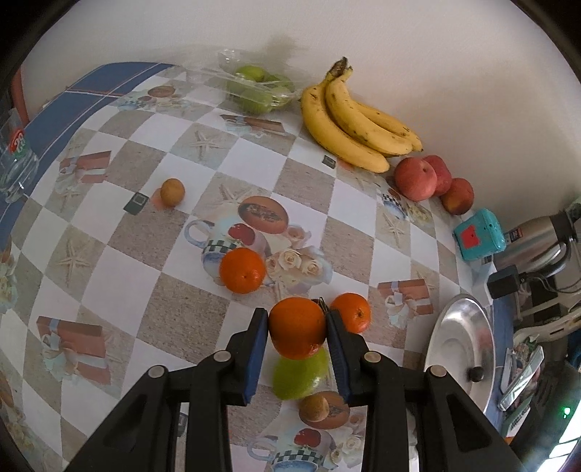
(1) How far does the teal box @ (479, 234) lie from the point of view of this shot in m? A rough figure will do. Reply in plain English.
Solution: The range from the camera to the teal box @ (479, 234) is 0.30m.
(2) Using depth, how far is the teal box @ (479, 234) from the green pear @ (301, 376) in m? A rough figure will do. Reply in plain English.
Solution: The actual distance between the teal box @ (479, 234) and the green pear @ (301, 376) is close to 0.38m.
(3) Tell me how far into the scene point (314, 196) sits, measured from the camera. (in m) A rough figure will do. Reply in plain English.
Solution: Point (314, 196) is at a depth of 0.25m.
